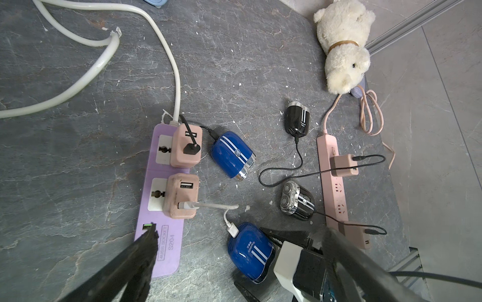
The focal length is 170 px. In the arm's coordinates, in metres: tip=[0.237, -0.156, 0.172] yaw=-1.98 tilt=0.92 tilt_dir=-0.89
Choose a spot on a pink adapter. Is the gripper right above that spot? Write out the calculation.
Pink adapter: at (181, 195)
Spot straight below the gripper: (183, 221)
Error right in the picture ≈ -0.016 m
Error up in the picture ≈ 0.025 m
Picture right, in the arm's axes = (cos(yaw), sin(yaw)) = (cos(-1.98), sin(-1.98)) = (-0.398, -0.917)
Picture up, in the arm's axes = (-sin(yaw), cos(yaw)) = (0.917, -0.398)
Move = error right × picture right + error up × picture up = -0.016 × (-0.398, -0.917) + 0.025 × (0.917, -0.398) = (0.029, 0.005) m
New position = tip + move = (0.237, -0.156) + (0.029, 0.005) = (0.266, -0.151) m
Length of the move = √(0.029² + 0.005²) = 0.029 m
Lined up (within 0.02 m)? 0.029 ≥ 0.02, so no
